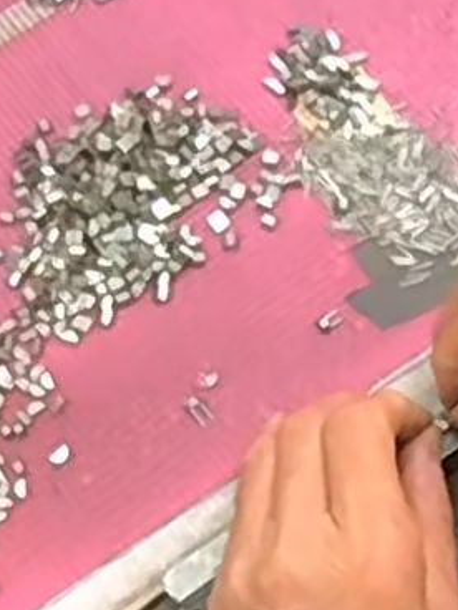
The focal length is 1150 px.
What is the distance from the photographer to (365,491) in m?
0.31

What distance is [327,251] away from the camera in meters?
0.42

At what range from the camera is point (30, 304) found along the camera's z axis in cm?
42.2

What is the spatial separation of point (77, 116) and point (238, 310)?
0.10 m

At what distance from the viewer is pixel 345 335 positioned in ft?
1.34

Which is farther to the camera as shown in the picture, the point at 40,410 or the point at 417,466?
the point at 40,410

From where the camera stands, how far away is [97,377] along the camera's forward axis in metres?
0.41

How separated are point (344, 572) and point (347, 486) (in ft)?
0.09

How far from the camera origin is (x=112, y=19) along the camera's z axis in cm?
47.4

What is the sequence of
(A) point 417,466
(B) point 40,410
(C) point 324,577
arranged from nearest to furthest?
(C) point 324,577
(A) point 417,466
(B) point 40,410

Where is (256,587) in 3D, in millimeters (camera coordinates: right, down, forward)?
(8, 77, 312)

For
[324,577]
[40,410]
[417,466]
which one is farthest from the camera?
[40,410]

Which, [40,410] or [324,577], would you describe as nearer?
[324,577]

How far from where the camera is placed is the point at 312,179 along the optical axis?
1.427 ft

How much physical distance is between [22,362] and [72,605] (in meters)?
0.09

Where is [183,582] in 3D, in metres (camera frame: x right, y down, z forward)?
(-0.014, 0.087, 0.361)

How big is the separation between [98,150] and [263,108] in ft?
0.22

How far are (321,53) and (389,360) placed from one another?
13.2 cm

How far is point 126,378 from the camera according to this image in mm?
409

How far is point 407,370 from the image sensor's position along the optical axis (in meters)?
0.40

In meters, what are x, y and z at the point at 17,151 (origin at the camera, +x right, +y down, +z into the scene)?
(-0.082, -0.060, 0.452)

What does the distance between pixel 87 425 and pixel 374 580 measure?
5.50 inches
